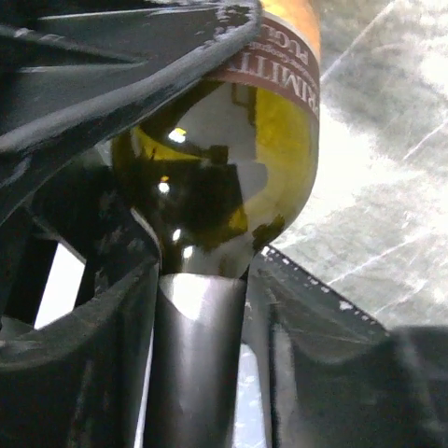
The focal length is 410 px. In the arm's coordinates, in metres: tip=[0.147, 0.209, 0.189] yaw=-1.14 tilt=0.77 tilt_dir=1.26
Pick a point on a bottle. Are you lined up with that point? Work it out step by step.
Bottle: at (214, 163)
Where the gripper would land, going straight down: (360, 172)
Gap right in the picture: about 0.017 m (as if seen from straight overhead; perspective puts the point's pixel left of the landing spot)
Gap up in the picture: about 0.047 m
Picture right, in the arm's axes = (cos(yaw), sin(yaw)) = (cos(-1.14), sin(-1.14)) = (0.418, -0.909)
Picture up, in the arm's axes = (-sin(yaw), cos(yaw)) = (0.909, 0.418)
Move = gap right * picture right + gap up * picture up = 0.017 * (0.418, -0.909) + 0.047 * (0.909, 0.418) = (0.050, 0.004) m
Goal = tip + move = (0.147, 0.209) + (0.050, 0.004) = (0.197, 0.213) m
Length of the move = sqrt(0.050^2 + 0.004^2) = 0.050 m
Lined up (within 0.02 m)? 0.050 >= 0.02, so no
